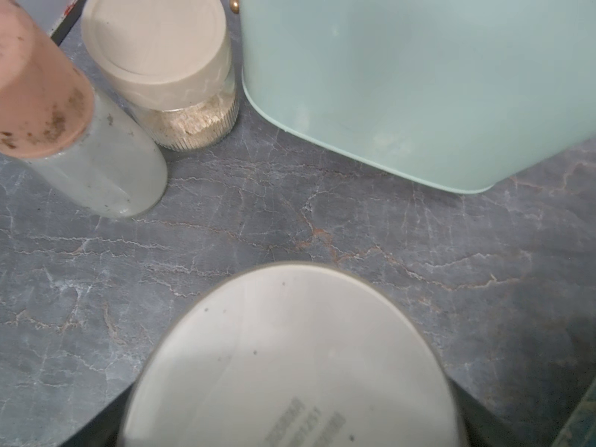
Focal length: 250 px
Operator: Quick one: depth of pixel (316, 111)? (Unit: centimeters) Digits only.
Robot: 16.7
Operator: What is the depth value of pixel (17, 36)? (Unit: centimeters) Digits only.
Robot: 8.7
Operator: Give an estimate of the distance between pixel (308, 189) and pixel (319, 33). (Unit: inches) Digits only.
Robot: 4.1
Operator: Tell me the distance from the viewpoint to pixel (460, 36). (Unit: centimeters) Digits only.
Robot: 10.6
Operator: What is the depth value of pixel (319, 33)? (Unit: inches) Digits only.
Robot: 4.9
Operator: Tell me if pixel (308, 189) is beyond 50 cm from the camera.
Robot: No.
